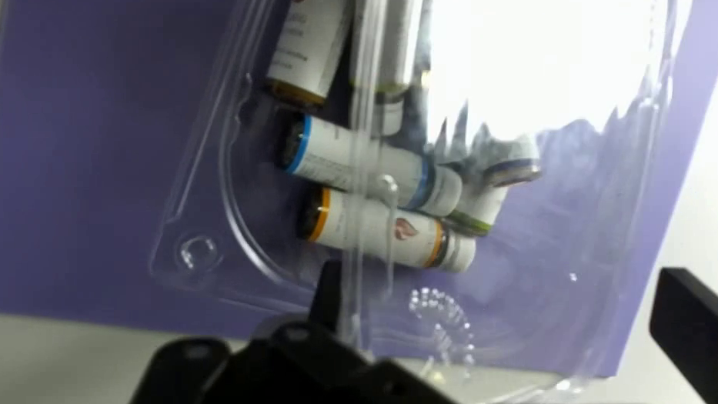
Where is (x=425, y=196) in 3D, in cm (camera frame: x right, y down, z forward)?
(2.8, -0.2, 23.7)

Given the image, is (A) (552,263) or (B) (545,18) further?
(A) (552,263)

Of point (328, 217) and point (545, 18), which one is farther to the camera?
point (545, 18)

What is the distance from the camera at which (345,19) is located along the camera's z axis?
0.669 ft

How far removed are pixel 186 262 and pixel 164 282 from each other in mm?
12

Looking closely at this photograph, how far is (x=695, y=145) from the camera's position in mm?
308

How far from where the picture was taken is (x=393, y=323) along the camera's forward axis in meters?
0.265

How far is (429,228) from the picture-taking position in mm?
240

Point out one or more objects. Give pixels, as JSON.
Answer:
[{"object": "clear container", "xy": [547, 55]}]

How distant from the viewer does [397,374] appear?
0.095 metres

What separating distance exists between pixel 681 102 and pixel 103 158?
284mm

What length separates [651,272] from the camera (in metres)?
0.317

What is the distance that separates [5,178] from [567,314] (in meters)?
0.265

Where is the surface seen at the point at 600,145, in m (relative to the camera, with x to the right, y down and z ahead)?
(0.125, -0.030, 0.286)

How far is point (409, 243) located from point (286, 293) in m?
0.058

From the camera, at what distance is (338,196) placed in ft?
0.744

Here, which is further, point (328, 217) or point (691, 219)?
point (691, 219)

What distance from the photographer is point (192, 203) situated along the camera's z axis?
22.9cm
